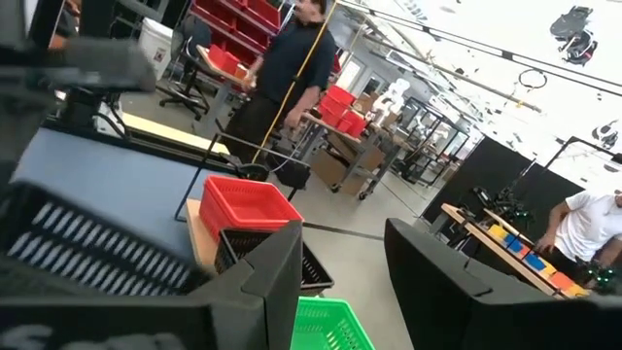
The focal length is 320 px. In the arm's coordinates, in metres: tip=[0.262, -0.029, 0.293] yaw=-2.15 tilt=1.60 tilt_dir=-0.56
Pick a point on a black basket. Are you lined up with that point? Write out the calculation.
Black basket: pixel (240, 241)
Going straight down, the gripper lands: below the picture
Error right in the picture ≈ -0.009 m
Error up in the picture ≈ 0.288 m
Picture right, in the arm's axes = (cos(yaw), sin(yaw)) = (cos(-2.15), sin(-2.15)) = (-0.547, -0.837)
Picture up, in the arm's axes = (-sin(yaw), cos(yaw)) = (0.837, -0.547)
Move = error right × picture right + error up × picture up = -0.009 × (-0.547, -0.837) + 0.288 × (0.837, -0.547) = (0.246, -0.150) m
New position = tip + move = (0.262, -0.029) + (0.246, -0.150) = (0.508, -0.179) m
Distance to move = √(0.246² + (-0.150)²) = 0.288 m
Lined up (within 0.02 m)? 0.288 ≥ 0.02, so no
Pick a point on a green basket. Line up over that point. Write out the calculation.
Green basket: pixel (327, 327)
Going straight down, the gripper lands: below the picture
Error right in the picture ≈ 0.147 m
Error up in the picture ≈ 0.242 m
Picture right, in the arm's axes = (cos(yaw), sin(yaw)) = (cos(-2.15), sin(-2.15)) = (-0.547, -0.837)
Picture up, in the arm's axes = (-sin(yaw), cos(yaw)) = (0.837, -0.547)
Move = error right × picture right + error up × picture up = 0.147 × (-0.547, -0.837) + 0.242 × (0.837, -0.547) = (0.122, -0.255) m
New position = tip + move = (0.262, -0.029) + (0.122, -0.255) = (0.384, -0.284) m
Distance to move = √(0.122² + (-0.255)²) = 0.283 m
Lined up already (within 0.02 m)? 0.283 ≥ 0.02, so no
